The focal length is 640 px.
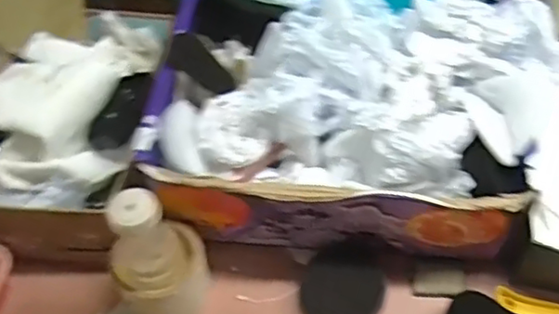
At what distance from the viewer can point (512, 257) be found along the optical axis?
26.02 inches

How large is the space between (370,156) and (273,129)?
0.345ft

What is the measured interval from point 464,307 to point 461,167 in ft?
0.500

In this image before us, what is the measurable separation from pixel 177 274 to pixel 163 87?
0.205m

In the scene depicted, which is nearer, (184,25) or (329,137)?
(329,137)

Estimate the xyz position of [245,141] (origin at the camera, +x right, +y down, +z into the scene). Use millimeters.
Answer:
(-33, -16, 660)

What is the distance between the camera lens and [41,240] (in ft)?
2.317

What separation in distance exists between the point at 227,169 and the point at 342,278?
173 millimetres

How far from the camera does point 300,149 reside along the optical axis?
26.65 inches

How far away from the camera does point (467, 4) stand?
26.37 inches

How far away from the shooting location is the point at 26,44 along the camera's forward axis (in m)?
0.782

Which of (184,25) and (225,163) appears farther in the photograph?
(184,25)

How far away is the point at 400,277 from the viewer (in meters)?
0.706

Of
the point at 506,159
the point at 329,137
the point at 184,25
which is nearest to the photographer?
the point at 506,159

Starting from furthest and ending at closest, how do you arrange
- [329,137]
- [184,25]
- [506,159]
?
[184,25] > [329,137] > [506,159]

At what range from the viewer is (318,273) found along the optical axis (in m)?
0.712

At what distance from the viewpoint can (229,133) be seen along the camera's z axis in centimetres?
65.7

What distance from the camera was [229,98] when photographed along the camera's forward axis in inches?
26.70

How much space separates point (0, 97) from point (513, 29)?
536 mm

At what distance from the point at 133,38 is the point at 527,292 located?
0.566 meters

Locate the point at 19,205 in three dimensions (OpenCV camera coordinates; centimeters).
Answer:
(-26.2, 4.9, 69.1)

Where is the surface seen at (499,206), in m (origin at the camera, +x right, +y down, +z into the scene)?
(0.215, 0.049, 0.608)
